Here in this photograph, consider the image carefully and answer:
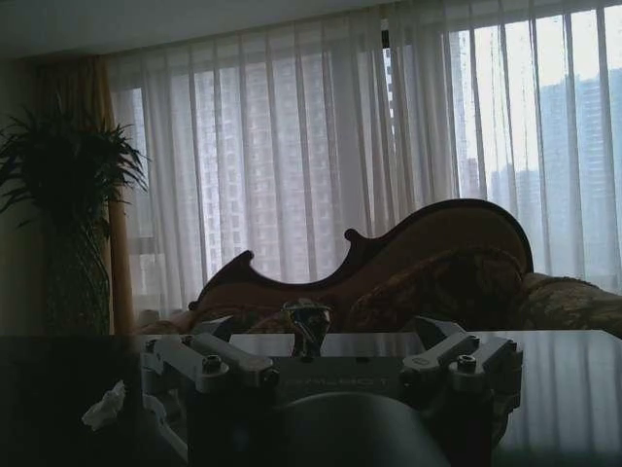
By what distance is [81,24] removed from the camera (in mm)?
2180

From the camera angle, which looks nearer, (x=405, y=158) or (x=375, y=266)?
(x=375, y=266)

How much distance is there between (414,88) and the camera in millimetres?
2406

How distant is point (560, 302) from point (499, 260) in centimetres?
32.5

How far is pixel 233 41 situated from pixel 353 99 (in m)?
0.932

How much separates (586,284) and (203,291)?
1.693 metres

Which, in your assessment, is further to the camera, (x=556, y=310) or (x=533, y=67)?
(x=533, y=67)

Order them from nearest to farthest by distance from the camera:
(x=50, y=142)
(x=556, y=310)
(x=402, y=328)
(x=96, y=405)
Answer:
(x=96, y=405) → (x=556, y=310) → (x=402, y=328) → (x=50, y=142)

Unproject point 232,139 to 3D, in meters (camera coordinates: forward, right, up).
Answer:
(2.608, -0.509, 0.660)

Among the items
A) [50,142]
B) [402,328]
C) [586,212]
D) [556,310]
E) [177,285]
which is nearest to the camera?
[556,310]

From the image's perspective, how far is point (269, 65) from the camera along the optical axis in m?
2.549

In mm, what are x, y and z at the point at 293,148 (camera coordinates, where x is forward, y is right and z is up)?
(2527, -86, 580)

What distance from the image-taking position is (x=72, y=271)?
6.728 feet

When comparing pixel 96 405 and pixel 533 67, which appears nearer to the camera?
pixel 96 405

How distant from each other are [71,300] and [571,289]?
2.343m

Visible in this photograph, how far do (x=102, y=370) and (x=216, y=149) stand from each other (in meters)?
2.258

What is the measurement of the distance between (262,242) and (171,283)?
75.0cm

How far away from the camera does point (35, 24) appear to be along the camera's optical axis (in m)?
2.137

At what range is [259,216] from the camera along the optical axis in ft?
8.471

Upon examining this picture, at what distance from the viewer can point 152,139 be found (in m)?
2.735

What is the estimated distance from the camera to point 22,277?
257.3 cm

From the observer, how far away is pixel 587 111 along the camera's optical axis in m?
2.202

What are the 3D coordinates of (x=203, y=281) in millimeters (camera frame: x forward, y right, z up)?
(2659, -722, -320)
